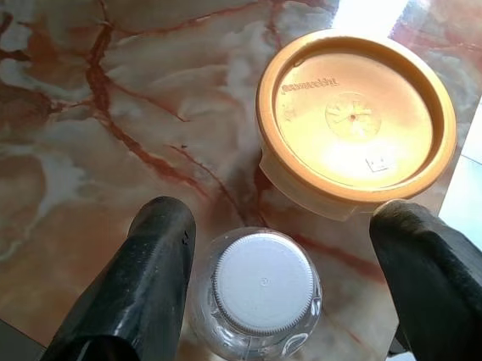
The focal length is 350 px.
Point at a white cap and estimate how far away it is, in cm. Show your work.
Position in the image: (262, 279)
Endpoints: (263, 232), (263, 334)
Apparent span = 334 - 232 = 102 px
Real span ≈ 2.8 cm
Distance = focal length × real span / apparent span = 350 × 2.8 / 102 = 9.6 cm
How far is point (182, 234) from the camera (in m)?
0.092
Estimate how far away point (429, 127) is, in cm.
21.6
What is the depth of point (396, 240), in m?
0.090
